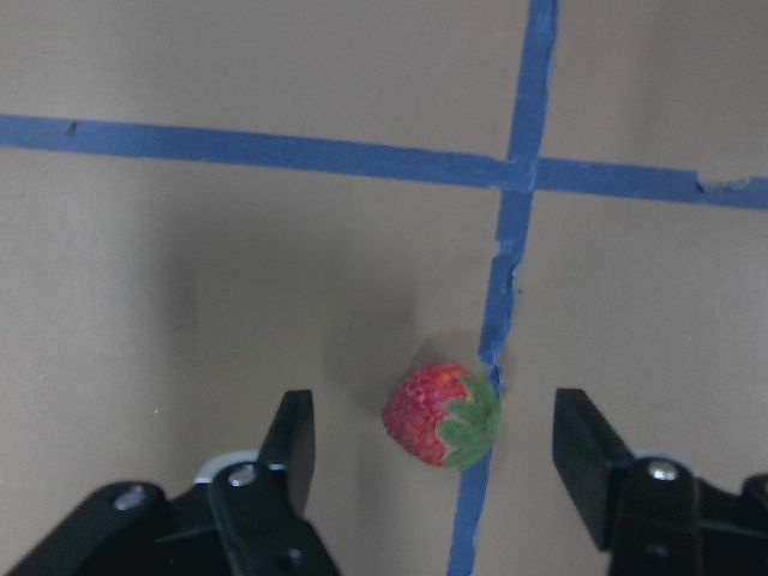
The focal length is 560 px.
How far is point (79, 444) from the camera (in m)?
0.20
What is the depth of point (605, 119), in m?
0.17
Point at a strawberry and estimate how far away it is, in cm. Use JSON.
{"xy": [441, 414], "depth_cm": 16.0}
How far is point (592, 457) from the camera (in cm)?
12.7
